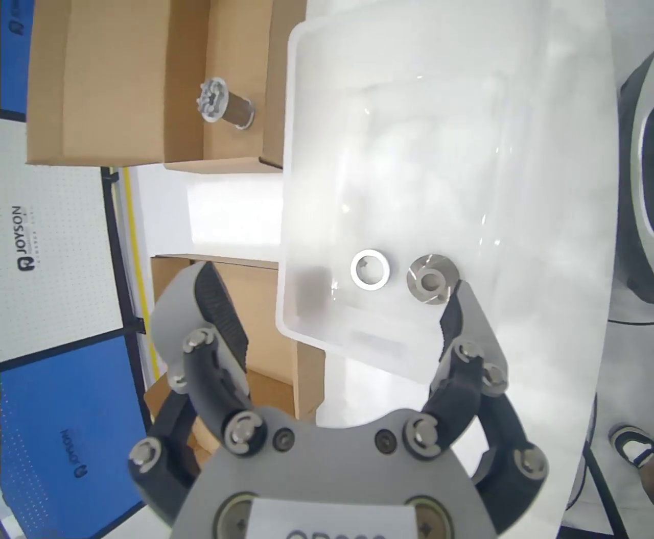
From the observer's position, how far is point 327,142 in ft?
0.982

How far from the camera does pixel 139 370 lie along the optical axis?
5.280 feet

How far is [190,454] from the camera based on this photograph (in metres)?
0.074

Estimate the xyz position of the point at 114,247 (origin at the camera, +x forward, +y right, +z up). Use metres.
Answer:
(1.419, -1.266, 0.144)

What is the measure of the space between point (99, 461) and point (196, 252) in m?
1.783

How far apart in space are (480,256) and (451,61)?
0.200 m

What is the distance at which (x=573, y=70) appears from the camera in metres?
0.186

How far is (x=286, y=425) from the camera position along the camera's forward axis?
2.46 inches

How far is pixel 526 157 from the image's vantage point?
0.710 ft

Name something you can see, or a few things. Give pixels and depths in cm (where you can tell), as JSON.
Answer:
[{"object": "ring", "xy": [370, 270]}, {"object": "tray", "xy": [287, 152], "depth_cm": 24.1}, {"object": "hub", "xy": [432, 279], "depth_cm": 25.5}]

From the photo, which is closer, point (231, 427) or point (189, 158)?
point (231, 427)

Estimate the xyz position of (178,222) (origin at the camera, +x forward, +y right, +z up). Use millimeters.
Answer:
(1250, -756, 255)

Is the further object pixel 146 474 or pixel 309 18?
pixel 309 18

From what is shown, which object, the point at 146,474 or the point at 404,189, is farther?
the point at 404,189

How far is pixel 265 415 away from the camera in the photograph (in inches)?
2.57

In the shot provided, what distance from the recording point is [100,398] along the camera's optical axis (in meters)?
1.345

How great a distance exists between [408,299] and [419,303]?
13mm

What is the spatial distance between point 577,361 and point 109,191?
1.946 metres
